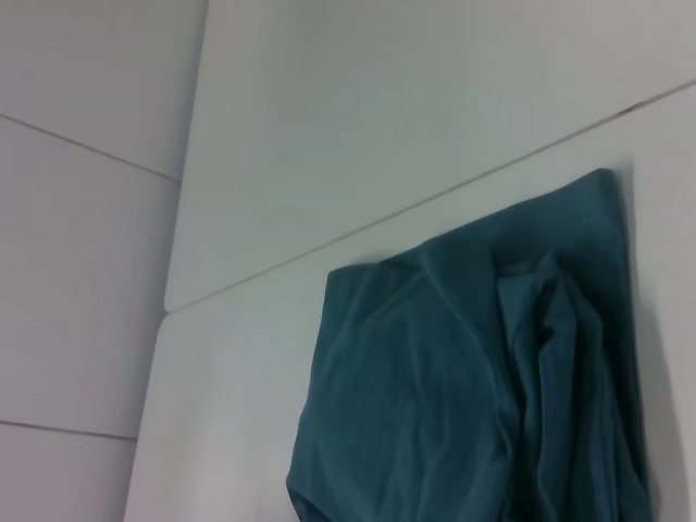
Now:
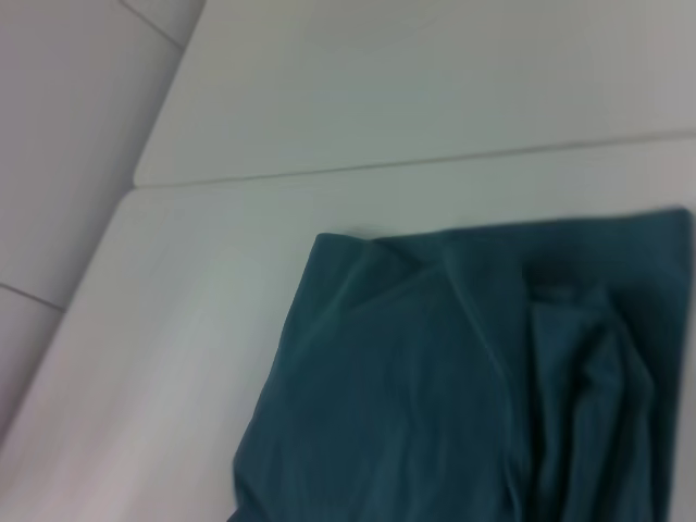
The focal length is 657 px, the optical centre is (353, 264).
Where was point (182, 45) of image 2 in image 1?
[177, 179]
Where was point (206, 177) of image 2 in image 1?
[218, 286]
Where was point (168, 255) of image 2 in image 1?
[203, 362]
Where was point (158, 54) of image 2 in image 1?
[160, 194]
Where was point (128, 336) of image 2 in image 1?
[189, 443]
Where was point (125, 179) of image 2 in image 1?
[158, 310]
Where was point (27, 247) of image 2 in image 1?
[93, 392]
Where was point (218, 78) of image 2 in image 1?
[209, 199]
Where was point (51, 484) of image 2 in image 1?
out of view
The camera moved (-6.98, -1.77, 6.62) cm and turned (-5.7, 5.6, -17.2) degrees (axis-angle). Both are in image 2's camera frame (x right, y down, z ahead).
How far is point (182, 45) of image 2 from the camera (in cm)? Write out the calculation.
Match in image 1: (177, 179)
Lens distortion: small
Corrected for the turn = (177, 179) rotated by (5.7, -5.6, 17.2) degrees = (148, 48)
Shift in x = 148 - 182 = -34 px
Pixels from centre = 148 - 353 = -205 px
Depth = (focal length * move right - pixels from centre * move ahead) / shift = (657 * (-6.98) - (-205) * 6.62) / (-34) = (-4585.86 - (-1357.1)) / (-34) = -3228.76 / (-34) = 95.0 cm
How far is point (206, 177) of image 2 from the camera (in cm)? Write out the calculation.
Match in image 1: (218, 286)
Lens distortion: small
Corrected for the turn = (218, 286) rotated by (5.7, -5.6, 17.2) degrees = (159, 169)
Shift in x = 159 - 206 = -47 px
Pixels from centre = 159 - 353 = -194 px
Depth = (focal length * move right - pixels from centre * move ahead) / shift = (657 * (-6.98) - (-194) * 6.62) / (-47) = (-4585.86 - (-1284.28)) / (-47) = -3301.58 / (-47) = 70.2 cm
